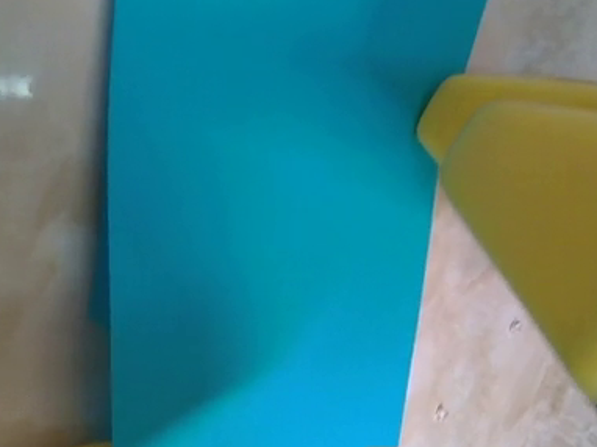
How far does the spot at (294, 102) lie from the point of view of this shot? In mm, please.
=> 104 millimetres.
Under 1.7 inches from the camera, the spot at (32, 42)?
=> No.
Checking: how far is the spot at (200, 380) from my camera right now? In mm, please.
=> 104 millimetres.
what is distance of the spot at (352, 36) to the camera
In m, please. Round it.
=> 0.11 metres.
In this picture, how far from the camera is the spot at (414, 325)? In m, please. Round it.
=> 0.16 metres.
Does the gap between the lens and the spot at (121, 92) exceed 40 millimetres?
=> Yes.
